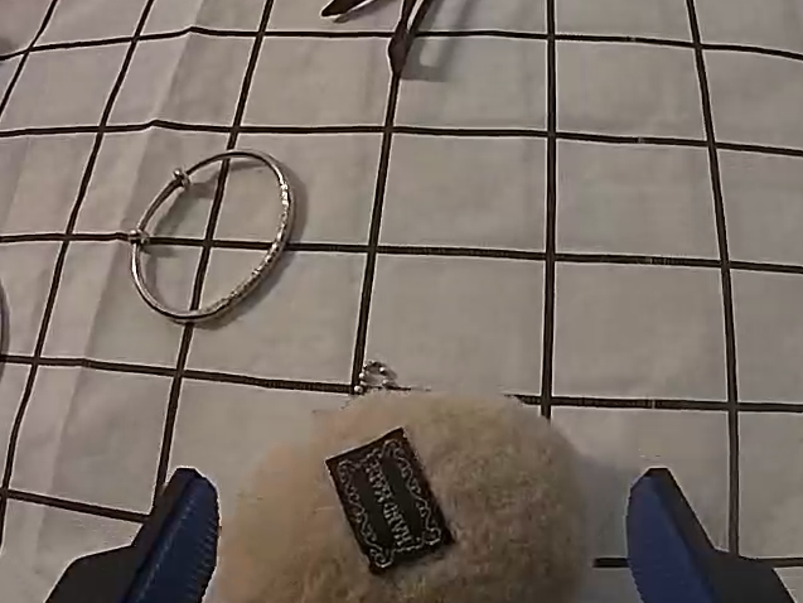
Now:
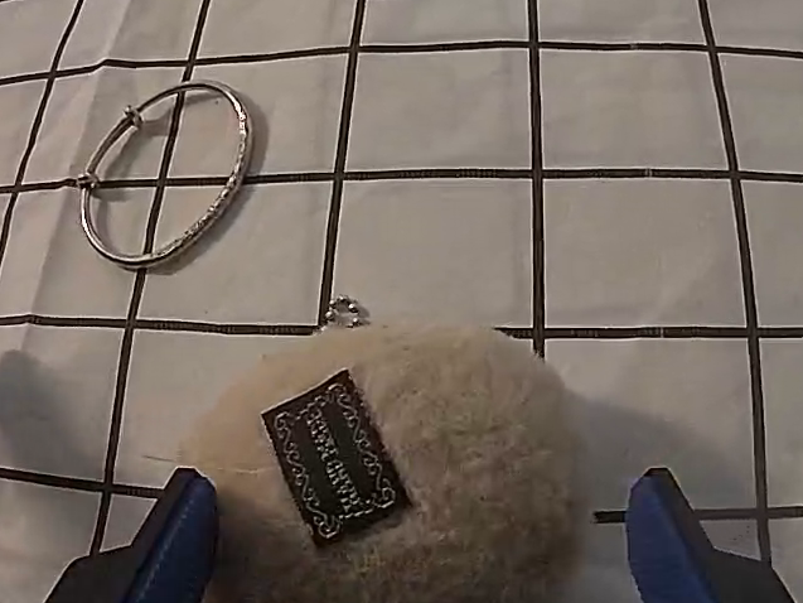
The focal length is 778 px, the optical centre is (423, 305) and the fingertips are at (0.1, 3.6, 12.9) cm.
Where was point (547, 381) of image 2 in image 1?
[562, 446]
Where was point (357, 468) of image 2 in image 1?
[410, 510]
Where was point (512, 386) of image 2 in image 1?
[537, 449]
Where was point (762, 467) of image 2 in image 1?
[735, 527]
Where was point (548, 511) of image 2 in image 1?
[562, 554]
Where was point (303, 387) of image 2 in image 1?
[361, 441]
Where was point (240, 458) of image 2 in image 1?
[305, 498]
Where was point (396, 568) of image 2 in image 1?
[439, 594]
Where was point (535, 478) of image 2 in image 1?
[553, 526]
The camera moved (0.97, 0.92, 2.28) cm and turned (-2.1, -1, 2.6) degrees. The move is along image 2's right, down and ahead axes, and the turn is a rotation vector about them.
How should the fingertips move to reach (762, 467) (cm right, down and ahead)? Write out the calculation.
In image 1: (735, 527)
Lens distortion: too large to triangulate
Estimated depth ≈ 14.8 cm
Right of the camera ≈ 7.0 cm
Down from the camera ≈ 3.4 cm
Offset = (right, down, depth) - fingertips = (7.0, 3.4, 14.8) - (0.1, 3.6, 12.9) = (6.9, -0.2, 1.9) cm
Between the fingers? no
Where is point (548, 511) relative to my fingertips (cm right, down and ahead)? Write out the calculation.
In image 1: (562, 554)
Lens distortion: too large to triangulate
Estimated depth ≈ 11.7 cm
Right of the camera ≈ 2.0 cm
Down from the camera ≈ 3.2 cm
Offset = (right, down, depth) - fingertips = (2.0, 3.2, 11.7) - (0.1, 3.6, 12.9) = (1.9, -0.4, -1.2) cm
Between the fingers? yes
